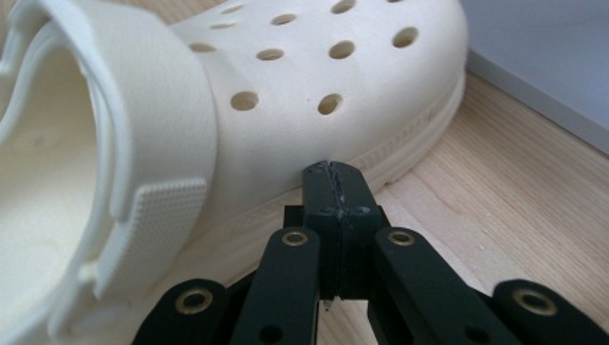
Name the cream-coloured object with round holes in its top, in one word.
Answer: Clog
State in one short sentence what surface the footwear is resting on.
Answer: The footwear is resting on a light wood-grain surface.
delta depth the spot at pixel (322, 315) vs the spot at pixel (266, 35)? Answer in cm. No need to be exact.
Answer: about 2 cm
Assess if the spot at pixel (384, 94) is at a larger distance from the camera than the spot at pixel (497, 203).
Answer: no
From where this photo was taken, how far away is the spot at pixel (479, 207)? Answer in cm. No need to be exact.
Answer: about 14 cm
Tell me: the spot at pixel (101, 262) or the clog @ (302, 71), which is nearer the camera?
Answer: the spot at pixel (101, 262)
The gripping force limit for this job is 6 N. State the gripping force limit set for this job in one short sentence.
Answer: The gripping force limit is 6 N.
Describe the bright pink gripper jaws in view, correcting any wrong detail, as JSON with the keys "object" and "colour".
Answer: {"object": "gripper jaws", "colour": "black"}
